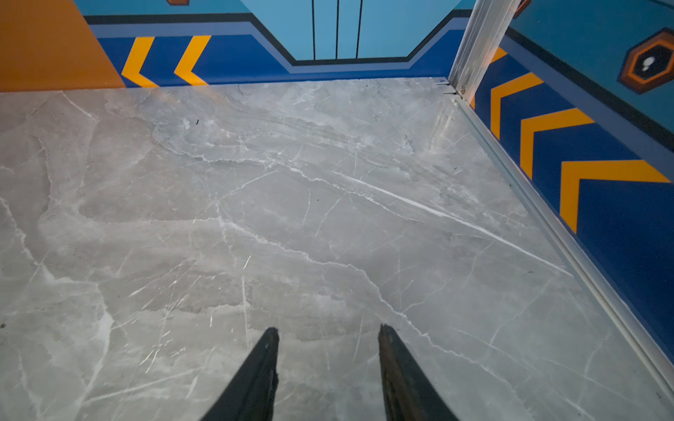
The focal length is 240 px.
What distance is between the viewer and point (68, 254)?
0.672 feet

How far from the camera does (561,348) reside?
6.65 inches

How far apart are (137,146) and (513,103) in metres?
0.52

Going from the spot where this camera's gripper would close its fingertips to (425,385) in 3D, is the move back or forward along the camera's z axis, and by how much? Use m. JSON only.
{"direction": "back", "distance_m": 0.030}

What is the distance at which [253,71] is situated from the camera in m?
0.41

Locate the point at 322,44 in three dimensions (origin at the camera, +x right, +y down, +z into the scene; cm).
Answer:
(-1.0, -24.4, 38.7)

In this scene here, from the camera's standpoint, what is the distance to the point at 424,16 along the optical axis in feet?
1.23

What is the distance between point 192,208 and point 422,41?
1.397ft

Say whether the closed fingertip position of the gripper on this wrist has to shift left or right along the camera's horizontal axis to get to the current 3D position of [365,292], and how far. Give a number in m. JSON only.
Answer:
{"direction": "right", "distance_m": 0.031}

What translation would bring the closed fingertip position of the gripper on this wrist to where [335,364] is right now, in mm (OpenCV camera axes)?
(5, 52, 67)

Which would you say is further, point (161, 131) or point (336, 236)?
point (161, 131)

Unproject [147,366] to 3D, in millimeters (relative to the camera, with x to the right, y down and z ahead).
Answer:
(-122, 103, 159)

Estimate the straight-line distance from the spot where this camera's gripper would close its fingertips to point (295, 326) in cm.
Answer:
9.1

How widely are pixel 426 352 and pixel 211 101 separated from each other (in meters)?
0.39

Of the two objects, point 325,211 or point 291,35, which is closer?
point 325,211

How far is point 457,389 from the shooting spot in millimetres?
154

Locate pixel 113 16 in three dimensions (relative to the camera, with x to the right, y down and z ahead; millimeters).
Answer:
(-303, -248, 332)

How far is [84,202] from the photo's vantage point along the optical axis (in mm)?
238

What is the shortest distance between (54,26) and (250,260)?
0.45 metres

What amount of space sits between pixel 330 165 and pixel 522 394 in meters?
0.23

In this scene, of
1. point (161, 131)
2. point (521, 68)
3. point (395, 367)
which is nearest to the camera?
point (395, 367)

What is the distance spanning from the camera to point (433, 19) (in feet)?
1.24

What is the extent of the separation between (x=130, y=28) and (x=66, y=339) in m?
0.39

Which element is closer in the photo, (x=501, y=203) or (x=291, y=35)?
(x=501, y=203)

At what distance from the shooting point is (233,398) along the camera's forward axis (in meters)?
0.06

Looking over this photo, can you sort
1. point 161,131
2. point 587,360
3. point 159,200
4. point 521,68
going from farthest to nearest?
point 521,68
point 161,131
point 159,200
point 587,360

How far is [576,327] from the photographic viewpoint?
17.7cm
